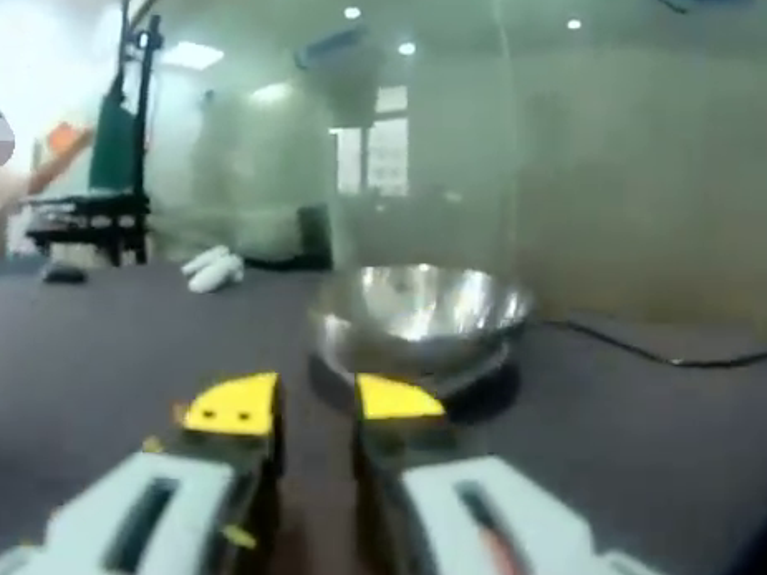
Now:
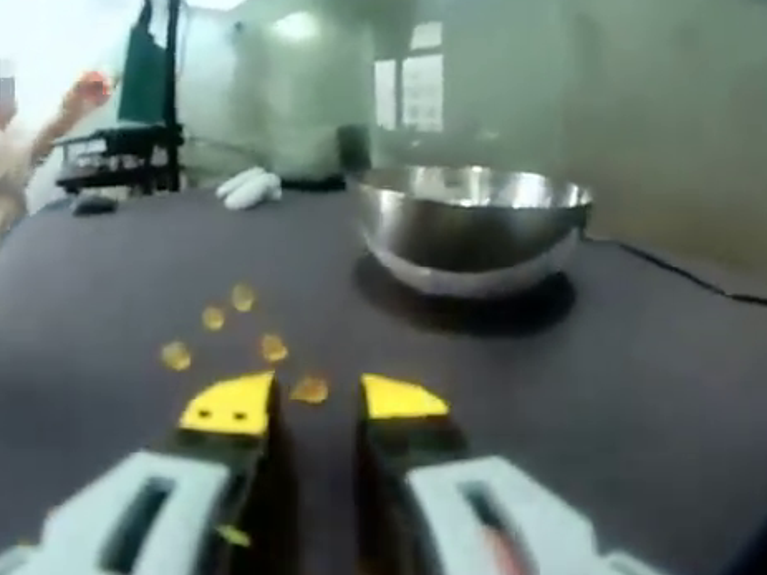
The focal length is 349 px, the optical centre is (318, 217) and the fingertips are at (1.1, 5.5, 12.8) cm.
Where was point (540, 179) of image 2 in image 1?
[485, 279]
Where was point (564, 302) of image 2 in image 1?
[514, 388]
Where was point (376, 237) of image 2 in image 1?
[321, 348]
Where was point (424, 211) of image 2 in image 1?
[373, 320]
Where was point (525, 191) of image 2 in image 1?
[468, 297]
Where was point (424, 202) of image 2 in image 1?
[373, 312]
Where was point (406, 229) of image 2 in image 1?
[353, 340]
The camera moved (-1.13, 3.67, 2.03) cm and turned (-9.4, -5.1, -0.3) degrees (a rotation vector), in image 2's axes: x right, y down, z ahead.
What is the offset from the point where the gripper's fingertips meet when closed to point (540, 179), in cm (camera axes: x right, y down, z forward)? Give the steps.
Same point in image 1: (485, 279)
Lens distortion: too large to triangulate
Estimated depth ≈ 27.8 cm
Right of the camera ≈ 20.8 cm
Down from the camera ≈ -3.6 cm
Offset = (right, down, depth) - fingertips = (20.8, -3.6, 27.8) - (1.1, 5.5, 12.8) = (19.7, -9.1, 15.0) cm
Is that point where the fingertips would close? no
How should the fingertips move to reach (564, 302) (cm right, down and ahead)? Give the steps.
Same point in image 1: (514, 388)
Lens distortion: too large to triangulate
Estimated depth ≈ 23.1 cm
Right of the camera ≈ 20.3 cm
Down from the camera ≈ 7.0 cm
Offset = (right, down, depth) - fingertips = (20.3, 7.0, 23.1) - (1.1, 5.5, 12.8) = (19.2, 1.5, 10.3) cm
Is that point where the fingertips would close? no
